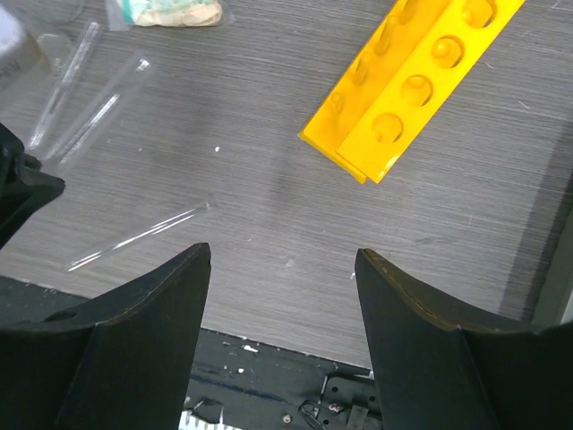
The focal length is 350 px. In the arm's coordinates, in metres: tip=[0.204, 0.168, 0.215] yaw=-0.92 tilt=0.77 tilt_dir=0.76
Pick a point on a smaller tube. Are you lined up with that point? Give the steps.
Smaller tube: at (108, 248)
Where the gripper would land if lowered straight down: (307, 211)
Gap right in the image ≈ -0.212 m
Gap up in the image ≈ -0.044 m
Image right, in the arm's axes = (cos(yaw), sin(yaw)) = (cos(-0.92), sin(-0.92)) = (0.606, -0.796)
Image up, in the arm's axes = (-sin(yaw), cos(yaw)) = (0.796, 0.606)
Move = gap right × image right + gap up × image up = -0.212 × (0.606, -0.796) + (-0.044) × (0.796, 0.606) = (-0.163, 0.142) m
Goal = tip + move = (0.204, 0.168) + (-0.163, 0.142) = (0.041, 0.310) m
Length of the move = √((-0.163)² + 0.142²) = 0.216 m
Lined up (within 0.02 m)? 0.216 ≥ 0.02, so no
